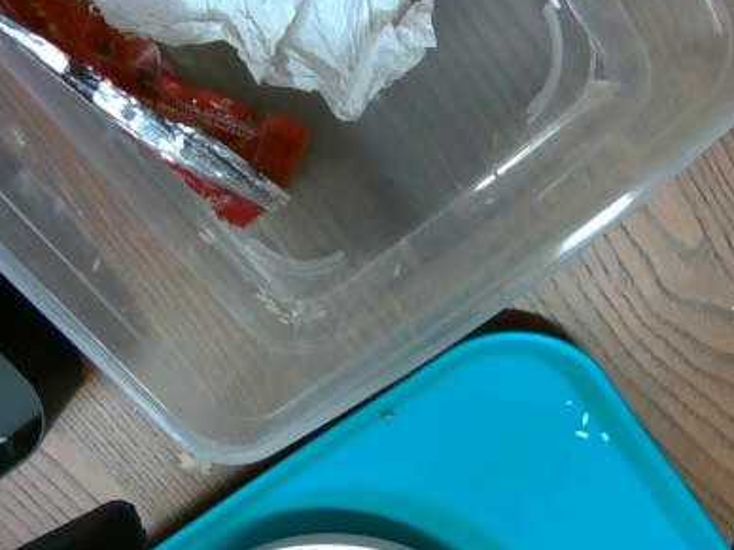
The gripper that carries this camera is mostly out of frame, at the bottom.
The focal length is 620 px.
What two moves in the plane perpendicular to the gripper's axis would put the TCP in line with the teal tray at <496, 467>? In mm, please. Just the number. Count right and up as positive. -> (26, -117)
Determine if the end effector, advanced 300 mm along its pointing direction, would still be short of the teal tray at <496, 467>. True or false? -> False.
